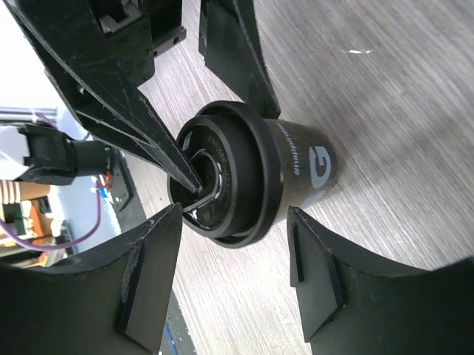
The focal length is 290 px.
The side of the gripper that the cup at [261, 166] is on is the right.
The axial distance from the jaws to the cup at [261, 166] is 0.016 m.
